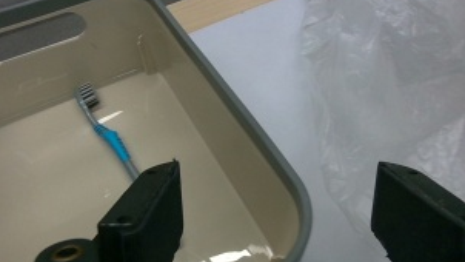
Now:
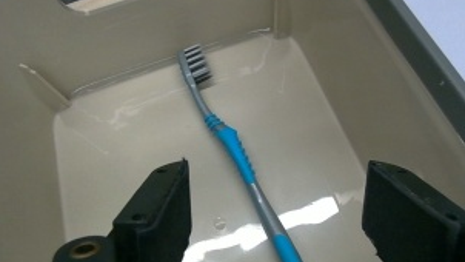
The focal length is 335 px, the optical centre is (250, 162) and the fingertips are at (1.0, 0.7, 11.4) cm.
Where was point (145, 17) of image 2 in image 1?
[45, 65]
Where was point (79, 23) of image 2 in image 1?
out of view
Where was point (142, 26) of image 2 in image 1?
[43, 71]
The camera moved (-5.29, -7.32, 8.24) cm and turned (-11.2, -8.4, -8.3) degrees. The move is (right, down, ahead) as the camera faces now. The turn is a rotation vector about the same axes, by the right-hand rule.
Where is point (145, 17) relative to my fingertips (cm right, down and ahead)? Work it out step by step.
In image 1: (45, 65)
Lens distortion: small
Without the rotation = (45, 65) rotated by (11.2, 8.4, 8.3) degrees = (114, -27)
Disparity in y = -27 - 17 = -44 px
Pixels from centre = -27 - 162 = -189 px
Depth = (focal length × move down - pixels from centre × move ahead) / disparity = (335 × (-7.32) - (-189) × 8.24) / (-44) = (-2452.2 - (-1557.36)) / (-44) = -894.84 / (-44) = 20.3 cm
Right of the camera = (x - centre x) × depth / focal length = (145 - 250) × 20.3 / 335 = -6.4 cm
Down from the camera = (y - centre y) × depth / focal length = (17 - 162) × 20.3 / 335 = -8.8 cm
From the fingertips = (right, down, depth) - fingertips = (-6.4, -8.8, 20.3) - (1.0, 0.7, 11.4) = (-7.4, -9.5, 8.9) cm
Would the fingertips close on that exact spot? no
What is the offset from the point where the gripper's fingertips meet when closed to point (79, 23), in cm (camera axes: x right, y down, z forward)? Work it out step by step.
In image 1: out of view, so can't triangulate
Depth ≈ 18.9 cm
Right of the camera ≈ -9.8 cm
Down from the camera ≈ -7.9 cm
From the fingertips = (right, down, depth) - fingertips = (-9.8, -7.9, 18.9) - (1.0, 0.7, 11.4) = (-10.8, -8.6, 7.5) cm
Would the fingertips close on that exact spot? no
